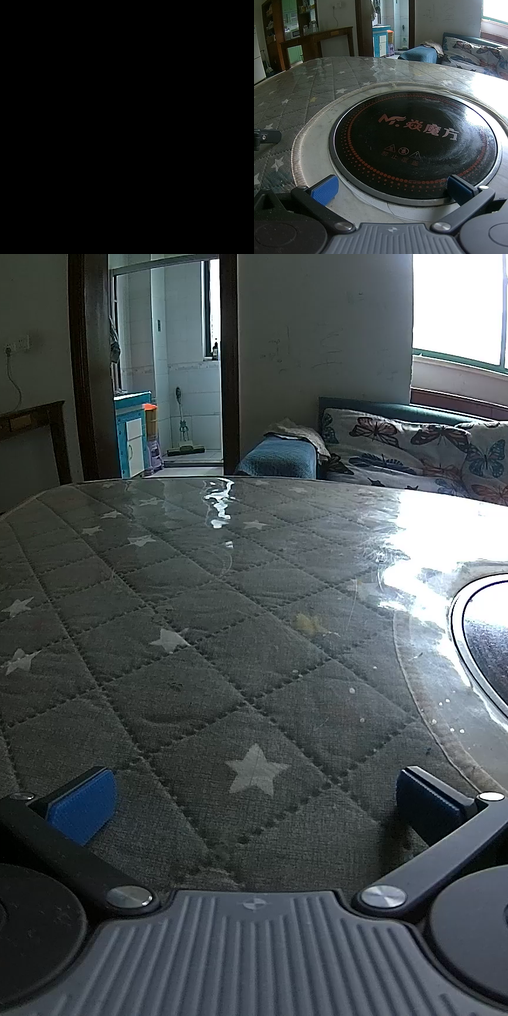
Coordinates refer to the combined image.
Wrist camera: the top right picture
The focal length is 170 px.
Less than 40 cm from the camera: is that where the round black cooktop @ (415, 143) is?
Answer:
Yes
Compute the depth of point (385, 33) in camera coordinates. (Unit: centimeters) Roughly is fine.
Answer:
Approximately 314 cm
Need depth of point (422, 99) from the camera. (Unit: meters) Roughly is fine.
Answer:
Approximately 0.29 m
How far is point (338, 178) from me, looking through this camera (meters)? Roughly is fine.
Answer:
Approximately 0.16 m
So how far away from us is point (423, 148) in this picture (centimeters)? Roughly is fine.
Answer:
Approximately 19 cm
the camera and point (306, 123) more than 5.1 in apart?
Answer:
Yes
